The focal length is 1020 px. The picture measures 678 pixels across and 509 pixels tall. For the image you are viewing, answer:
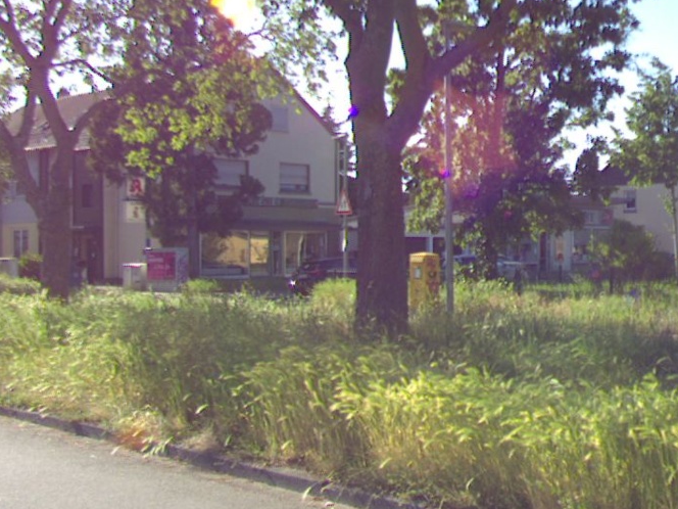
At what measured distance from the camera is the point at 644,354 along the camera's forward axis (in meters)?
8.61

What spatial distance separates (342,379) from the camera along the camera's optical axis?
7627 millimetres

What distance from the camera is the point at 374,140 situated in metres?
11.0

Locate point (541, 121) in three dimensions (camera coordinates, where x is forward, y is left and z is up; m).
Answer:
(23.46, -4.77, 3.05)

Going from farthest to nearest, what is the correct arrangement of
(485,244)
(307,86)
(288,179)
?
(288,179)
(485,244)
(307,86)

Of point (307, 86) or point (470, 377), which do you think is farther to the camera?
point (307, 86)

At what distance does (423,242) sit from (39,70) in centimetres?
3498

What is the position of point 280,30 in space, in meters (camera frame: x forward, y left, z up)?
(20.39, 1.06, 4.26)

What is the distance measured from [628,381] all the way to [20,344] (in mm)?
8900

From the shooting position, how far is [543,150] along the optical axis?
21729 mm

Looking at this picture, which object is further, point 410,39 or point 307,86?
point 307,86

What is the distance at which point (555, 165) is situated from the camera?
24.3m

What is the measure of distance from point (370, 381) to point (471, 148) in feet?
49.0

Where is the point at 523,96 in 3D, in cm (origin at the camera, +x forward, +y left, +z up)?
(2337, -430, 358)

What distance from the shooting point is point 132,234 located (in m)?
48.2

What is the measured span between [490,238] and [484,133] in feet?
7.44

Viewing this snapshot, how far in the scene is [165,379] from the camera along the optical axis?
365 inches

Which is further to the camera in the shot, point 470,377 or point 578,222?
point 578,222

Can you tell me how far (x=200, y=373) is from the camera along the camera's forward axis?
944 centimetres

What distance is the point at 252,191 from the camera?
42781 millimetres

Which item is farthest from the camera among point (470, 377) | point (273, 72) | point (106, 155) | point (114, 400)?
point (106, 155)

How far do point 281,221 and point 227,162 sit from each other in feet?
19.3

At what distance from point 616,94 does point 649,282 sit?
4.34m
